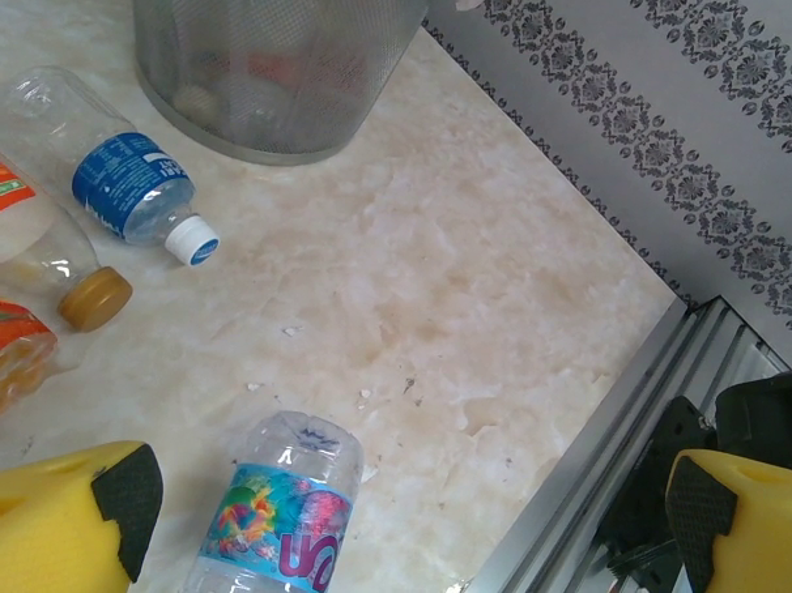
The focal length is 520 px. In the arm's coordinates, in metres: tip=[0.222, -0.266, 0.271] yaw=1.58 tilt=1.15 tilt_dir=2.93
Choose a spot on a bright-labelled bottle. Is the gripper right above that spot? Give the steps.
Bright-labelled bottle: pixel (277, 530)
Where the gripper would land: (228, 583)
Gap right in the image: about 0.017 m
Gap up in the image: about 0.023 m
Image right, in the arm's axes = (cos(yaw), sin(yaw)) = (cos(1.58), sin(1.58)) = (-0.009, 1.000)
Image up, in the arm's axes = (-sin(yaw), cos(yaw)) = (-1.000, -0.009)
Move = gap right * image right + gap up * image up = 0.017 * (-0.009, 1.000) + 0.023 * (-1.000, -0.009) = (-0.023, 0.017) m
Target = tip + move = (0.222, -0.266) + (-0.023, 0.017) = (0.199, -0.249) m
Distance to move = sqrt((-0.023)^2 + 0.017^2) = 0.029 m
Lined up (within 0.02 m)? 0.029 >= 0.02, so no
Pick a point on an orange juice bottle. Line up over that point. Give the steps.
Orange juice bottle: pixel (28, 341)
Where the gripper would land: (228, 583)
Gap right in the image: about -0.120 m
Gap up in the image: about 0.102 m
Image right, in the arm's axes = (cos(yaw), sin(yaw)) = (cos(1.58), sin(1.58)) = (-0.009, 1.000)
Image up, in the arm's axes = (-sin(yaw), cos(yaw)) = (-1.000, -0.009)
Move = gap right * image right + gap up * image up = -0.120 * (-0.009, 1.000) + 0.102 * (-1.000, -0.009) = (-0.101, -0.121) m
Target = tip + move = (0.222, -0.266) + (-0.101, -0.121) = (0.121, -0.387) m
Distance to move = sqrt((-0.101)^2 + (-0.121)^2) = 0.158 m
Lined up before the move (within 0.02 m)? 0.158 >= 0.02, so no
